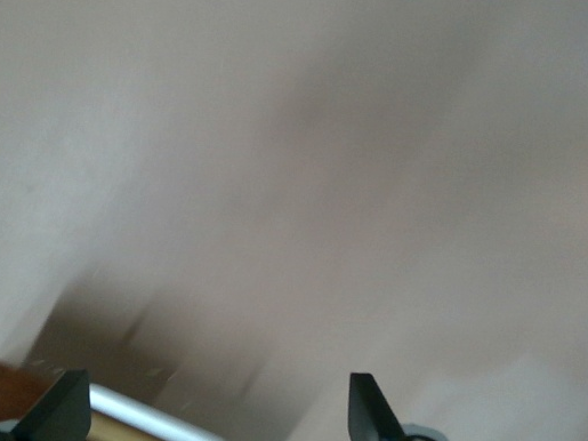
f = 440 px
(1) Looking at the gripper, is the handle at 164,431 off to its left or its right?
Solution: left
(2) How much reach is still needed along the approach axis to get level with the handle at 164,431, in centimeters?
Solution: 24.2cm
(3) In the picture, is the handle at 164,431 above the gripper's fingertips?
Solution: no
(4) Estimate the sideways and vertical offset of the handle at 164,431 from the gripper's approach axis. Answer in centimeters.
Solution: 7.2cm to the left / 17.0cm down
